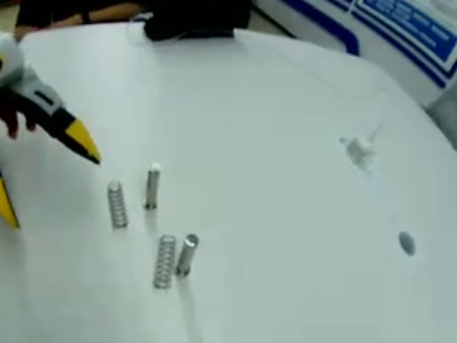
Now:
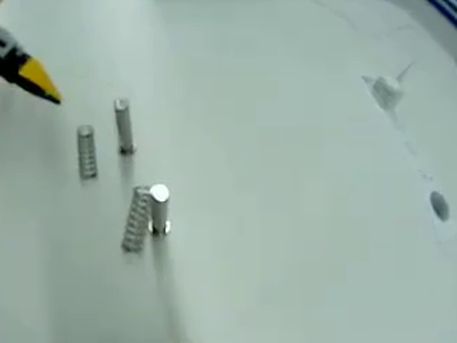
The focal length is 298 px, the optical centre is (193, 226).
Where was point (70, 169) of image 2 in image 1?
[101, 219]
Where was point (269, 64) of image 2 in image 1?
[261, 131]
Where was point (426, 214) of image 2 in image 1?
[397, 251]
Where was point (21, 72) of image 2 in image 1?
[68, 131]
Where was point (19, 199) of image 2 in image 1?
[55, 241]
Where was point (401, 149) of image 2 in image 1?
[373, 199]
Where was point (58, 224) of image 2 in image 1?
[95, 265]
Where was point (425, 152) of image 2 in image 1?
[394, 200]
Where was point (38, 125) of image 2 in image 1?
[69, 177]
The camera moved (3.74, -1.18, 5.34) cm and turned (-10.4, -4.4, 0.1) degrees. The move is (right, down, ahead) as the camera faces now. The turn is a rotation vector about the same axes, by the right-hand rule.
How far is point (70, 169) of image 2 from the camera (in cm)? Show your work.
In image 1: (101, 219)
Lens distortion: too large to triangulate
Depth by eye ≈ 24.4 cm
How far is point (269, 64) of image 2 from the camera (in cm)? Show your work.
In image 1: (261, 131)
Lens distortion: too large to triangulate
Depth by eye ≈ 32.8 cm
